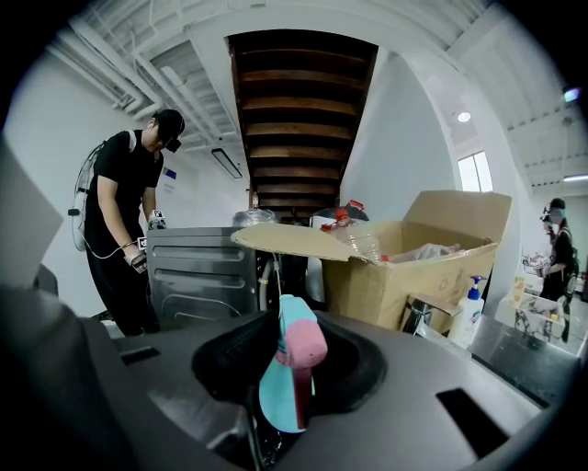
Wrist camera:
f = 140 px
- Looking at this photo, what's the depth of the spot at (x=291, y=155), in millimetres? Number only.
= 1443
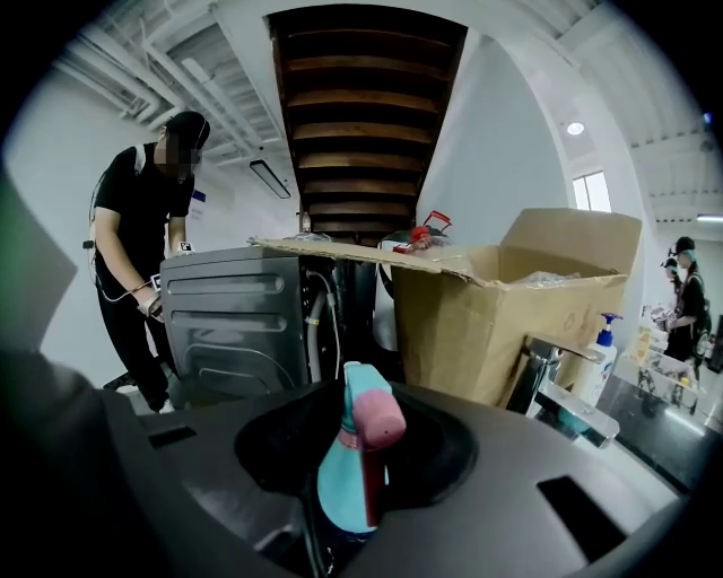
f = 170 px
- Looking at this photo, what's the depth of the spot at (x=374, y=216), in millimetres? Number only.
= 1885
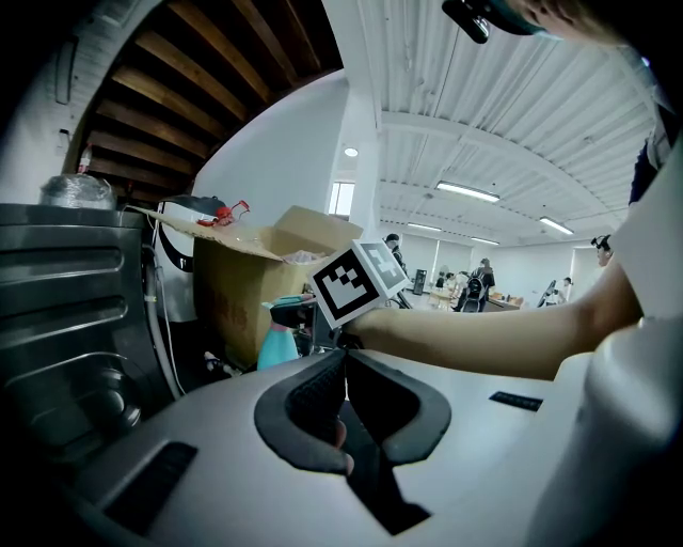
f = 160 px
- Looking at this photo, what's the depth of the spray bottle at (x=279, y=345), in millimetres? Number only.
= 249
